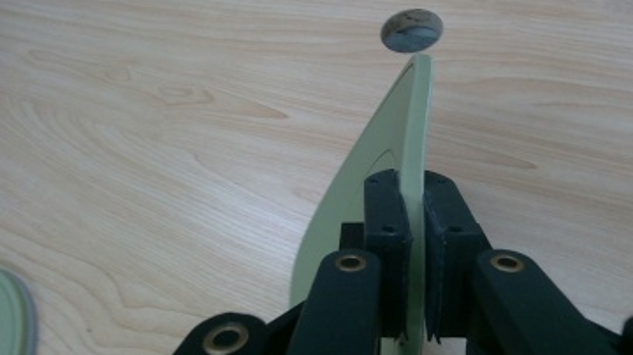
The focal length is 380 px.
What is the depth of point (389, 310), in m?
0.077
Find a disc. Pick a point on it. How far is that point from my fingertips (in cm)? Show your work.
Where the fingertips would meet: at (402, 199), depth ≈ 11.2 cm
Disc: at (412, 30), depth ≈ 32.7 cm
Forward = object depth − fingertip depth = 32.7 − 11.2 = 21.5 cm
Right of the fingertips ≈ 2.6 cm
Down from the fingertips ≈ -13.2 cm
Total distance = √(forward² + right² + down²) = √(21.5² + 2.6² + (-13.2)²) = 25.4 cm
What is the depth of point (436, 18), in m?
0.310
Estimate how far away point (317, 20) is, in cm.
33.3
